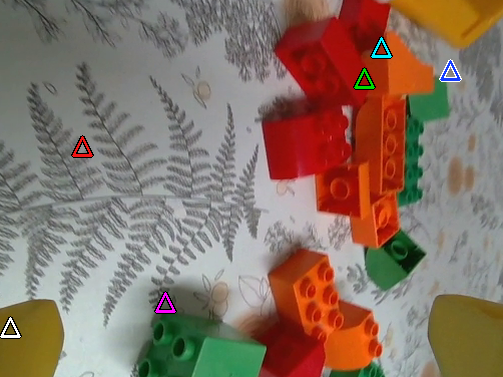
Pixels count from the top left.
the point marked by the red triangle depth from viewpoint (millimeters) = 145
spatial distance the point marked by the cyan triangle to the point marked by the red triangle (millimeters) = 180
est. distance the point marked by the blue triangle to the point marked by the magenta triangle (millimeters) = 343
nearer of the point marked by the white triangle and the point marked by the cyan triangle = point marked by the white triangle
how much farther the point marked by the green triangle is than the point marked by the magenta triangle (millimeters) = 38
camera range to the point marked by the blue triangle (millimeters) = 373
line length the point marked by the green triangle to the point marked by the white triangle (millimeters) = 198
